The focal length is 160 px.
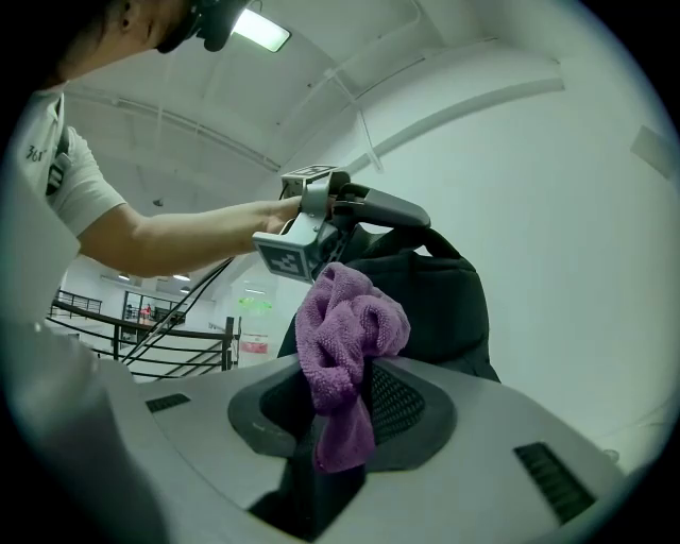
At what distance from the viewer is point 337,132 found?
1.154 meters

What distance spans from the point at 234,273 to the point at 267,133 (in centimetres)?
274.3

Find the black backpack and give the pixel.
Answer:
(452,308)

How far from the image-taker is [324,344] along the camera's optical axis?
84 millimetres

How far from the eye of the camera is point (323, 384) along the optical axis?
7.5 centimetres

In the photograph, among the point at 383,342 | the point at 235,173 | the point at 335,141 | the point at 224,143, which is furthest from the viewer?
the point at 235,173

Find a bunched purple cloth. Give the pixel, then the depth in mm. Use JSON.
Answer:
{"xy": [351, 319], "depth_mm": 92}

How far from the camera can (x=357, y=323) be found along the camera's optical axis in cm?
9.1

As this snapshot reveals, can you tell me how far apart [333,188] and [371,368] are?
17.8 centimetres

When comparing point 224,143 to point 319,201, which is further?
point 224,143

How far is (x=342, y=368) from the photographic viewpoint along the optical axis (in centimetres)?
8.1

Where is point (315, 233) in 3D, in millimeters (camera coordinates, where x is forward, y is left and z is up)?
(144, 26, 37)

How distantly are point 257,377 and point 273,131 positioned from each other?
2552 mm

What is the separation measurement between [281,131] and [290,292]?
2052 mm

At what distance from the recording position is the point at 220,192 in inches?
99.47

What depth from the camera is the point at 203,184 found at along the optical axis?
2.219 meters

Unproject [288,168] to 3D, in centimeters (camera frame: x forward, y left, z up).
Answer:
(178.6, 70.5, 135.7)

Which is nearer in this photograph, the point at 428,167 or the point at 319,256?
the point at 319,256

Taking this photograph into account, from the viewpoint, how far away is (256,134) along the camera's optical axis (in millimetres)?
1574
